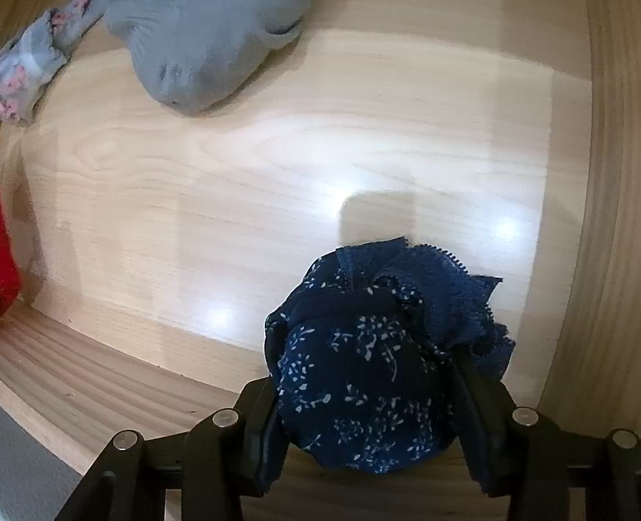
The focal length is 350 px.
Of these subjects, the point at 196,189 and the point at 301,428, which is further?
the point at 196,189

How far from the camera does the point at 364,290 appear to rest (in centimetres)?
9.6

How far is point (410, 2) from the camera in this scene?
0.110 m

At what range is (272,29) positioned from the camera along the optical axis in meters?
0.111

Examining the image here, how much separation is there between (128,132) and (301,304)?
121 mm

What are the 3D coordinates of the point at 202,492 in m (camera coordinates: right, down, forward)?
(-0.025, 0.044, 0.055)

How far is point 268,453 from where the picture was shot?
7.2cm

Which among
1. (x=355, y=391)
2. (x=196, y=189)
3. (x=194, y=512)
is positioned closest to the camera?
(x=194, y=512)

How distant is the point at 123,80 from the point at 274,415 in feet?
0.538

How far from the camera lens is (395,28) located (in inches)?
4.43

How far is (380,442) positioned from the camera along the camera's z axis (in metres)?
0.078

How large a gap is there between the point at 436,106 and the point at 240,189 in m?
0.079

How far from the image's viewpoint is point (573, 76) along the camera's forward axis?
0.099m

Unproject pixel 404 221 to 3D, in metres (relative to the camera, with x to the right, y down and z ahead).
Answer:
(0.029, -0.014, 0.120)

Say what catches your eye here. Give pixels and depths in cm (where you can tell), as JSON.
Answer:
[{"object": "grey sock", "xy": [214, 37], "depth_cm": 10.4}, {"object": "pale blue floral garment", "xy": [35, 53]}]

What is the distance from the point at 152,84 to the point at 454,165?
0.118 meters

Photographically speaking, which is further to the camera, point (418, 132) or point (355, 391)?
point (418, 132)

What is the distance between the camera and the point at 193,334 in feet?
0.471
